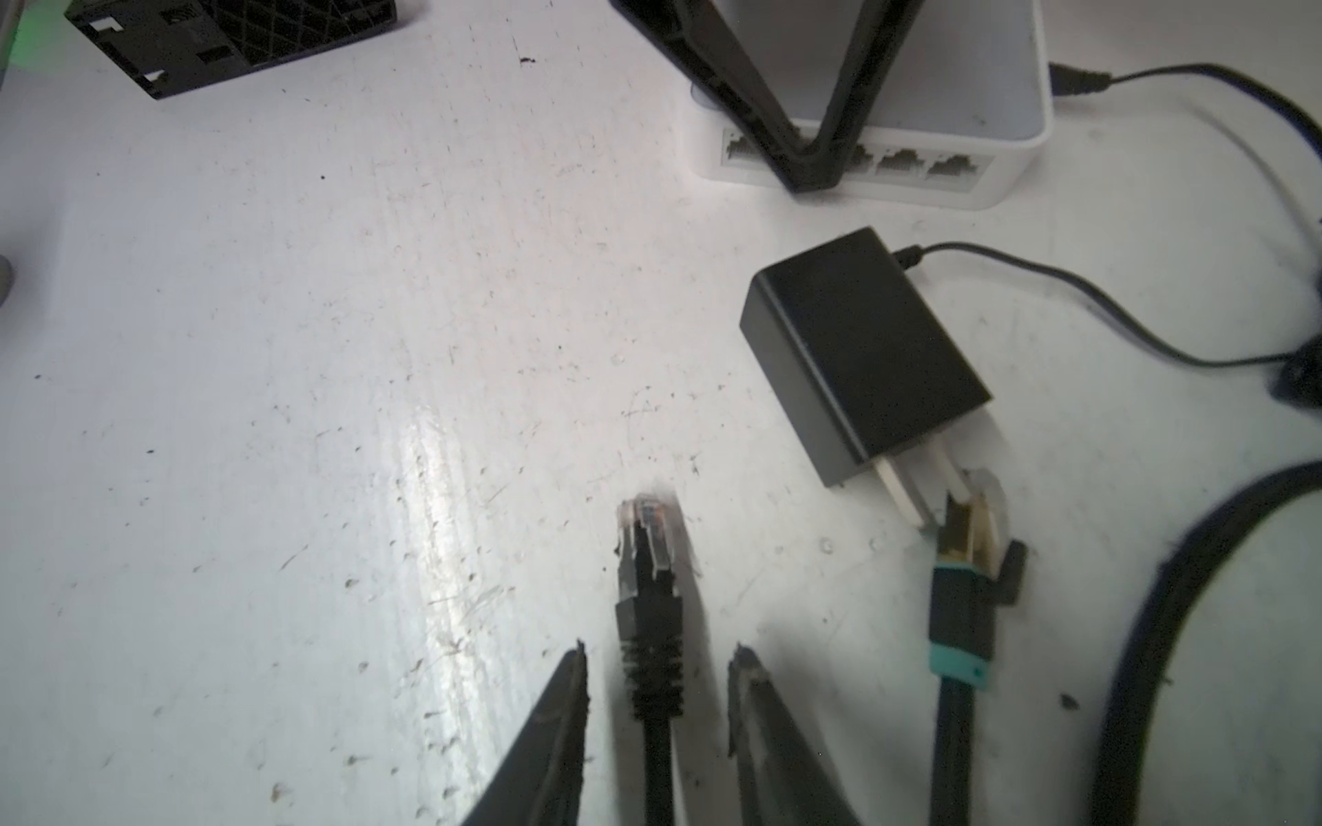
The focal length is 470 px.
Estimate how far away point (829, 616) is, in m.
0.110
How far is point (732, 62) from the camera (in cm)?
10.9
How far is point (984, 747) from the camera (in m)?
0.100
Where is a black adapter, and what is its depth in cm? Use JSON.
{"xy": [869, 374], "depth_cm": 10.3}
